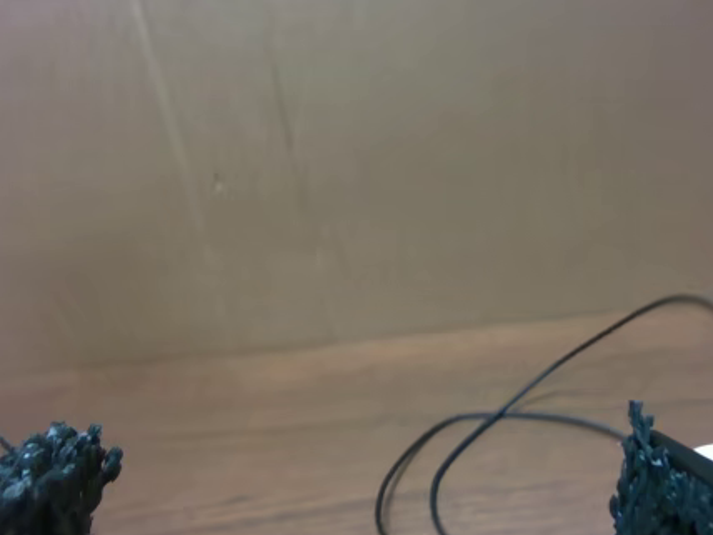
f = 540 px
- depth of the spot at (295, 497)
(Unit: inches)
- About 18.3 in.
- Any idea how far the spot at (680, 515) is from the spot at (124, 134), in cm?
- About 68.6 cm.
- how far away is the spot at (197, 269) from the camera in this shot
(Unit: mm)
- About 702 mm.
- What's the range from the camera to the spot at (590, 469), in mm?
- About 426 mm.
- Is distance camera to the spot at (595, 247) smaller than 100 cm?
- Yes.
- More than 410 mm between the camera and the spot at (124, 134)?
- Yes.
